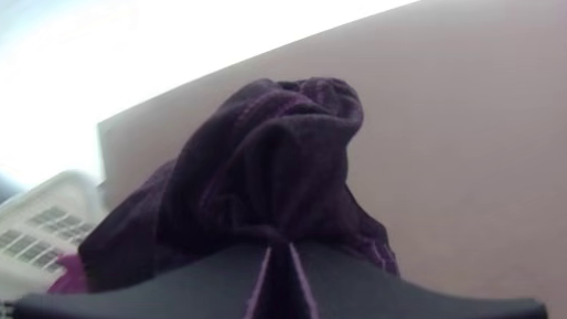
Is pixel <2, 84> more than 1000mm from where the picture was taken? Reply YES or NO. NO
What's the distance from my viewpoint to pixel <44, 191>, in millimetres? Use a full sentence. Looking through the camera, pixel <44, 191> is about 481mm away.
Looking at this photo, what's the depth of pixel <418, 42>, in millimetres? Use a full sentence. Looking through the camera, pixel <418, 42> is about 523mm away.
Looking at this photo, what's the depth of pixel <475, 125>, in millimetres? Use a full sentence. The distance between the lens and pixel <475, 125> is 460mm.
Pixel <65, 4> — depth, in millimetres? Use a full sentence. By my estimate, pixel <65, 4> is 483mm from the camera.
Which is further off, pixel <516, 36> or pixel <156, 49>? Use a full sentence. Of pixel <516, 36> and pixel <156, 49>, the more distant from the viewpoint is pixel <156, 49>.
